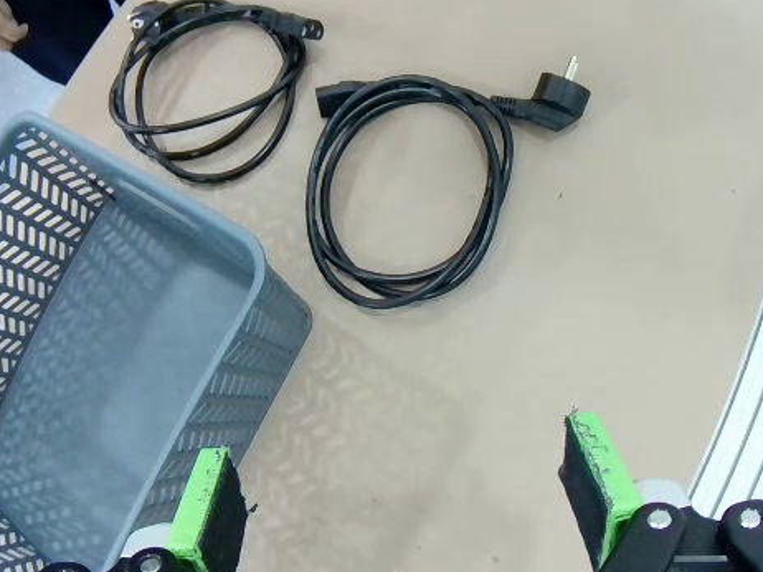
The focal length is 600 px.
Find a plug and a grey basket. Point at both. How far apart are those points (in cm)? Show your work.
Plug: pixel (557, 103), depth ≈ 38.5 cm
Grey basket: pixel (106, 331), depth ≈ 41.3 cm
Gap across the image ≈ 36.3 cm
Depth gap = 41.3 − 38.5 = 2.8 cm
Distance = √(gap across the image² + depth gap²) = √(36.3² + 2.8²) = 36.4 cm
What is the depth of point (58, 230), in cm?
40.5
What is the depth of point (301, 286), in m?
0.405
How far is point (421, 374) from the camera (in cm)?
38.0
